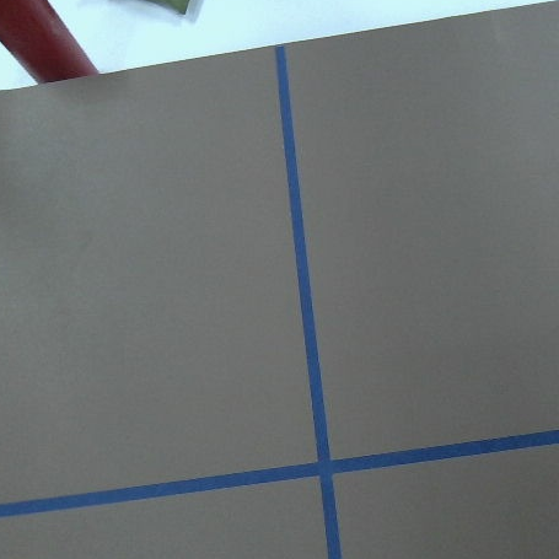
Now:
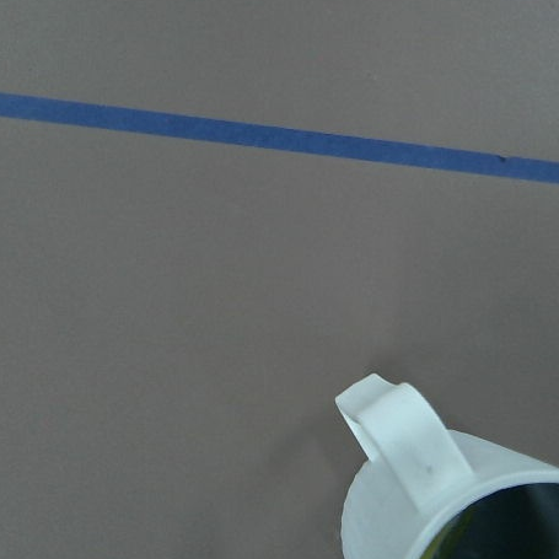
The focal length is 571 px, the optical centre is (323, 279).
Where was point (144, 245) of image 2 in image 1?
[490, 517]
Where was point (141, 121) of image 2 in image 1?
[467, 447]
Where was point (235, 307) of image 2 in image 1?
[549, 541]
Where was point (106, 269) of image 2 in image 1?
[475, 535]
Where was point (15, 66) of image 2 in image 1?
[395, 435]
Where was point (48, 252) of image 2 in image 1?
[443, 533]
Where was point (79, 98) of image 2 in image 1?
[432, 444]
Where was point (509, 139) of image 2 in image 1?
out of view
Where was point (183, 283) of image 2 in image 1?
[517, 533]
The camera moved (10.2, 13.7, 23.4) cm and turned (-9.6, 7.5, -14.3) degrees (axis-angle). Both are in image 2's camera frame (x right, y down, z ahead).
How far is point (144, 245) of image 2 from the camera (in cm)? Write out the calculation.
Same point in image 1: (490, 517)
Lens distortion: small
Corrected for the turn = (490, 517) rotated by (9.6, -7.5, 14.3) degrees = (358, 430)
Shift in x = 358 - 144 = 214 px
Pixels from centre = 358 - 323 = 35 px
Depth = (focal length * move right - pixels from centre * move ahead) / shift = (571 * 10.2 - 35 * 23.4) / 214 = (5824.2 - 819) / 214 = 5005.2 / 214 = 23.4 cm
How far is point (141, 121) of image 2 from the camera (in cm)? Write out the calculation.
Same point in image 1: (467, 447)
Lens distortion: small
Corrected for the turn = (467, 447) rotated by (9.6, -7.5, 14.3) degrees = (355, 365)
Shift in y = 365 - 121 = 244 px
Pixels from centre = 365 - 279 = 86 px
Depth = (focal length * move down - pixels from centre * move ahead) / shift = (571 * 13.7 - 86 * 23.4) / 244 = (7822.7 - 2012.4) / 244 = 5810.3 / 244 = 23.8 cm
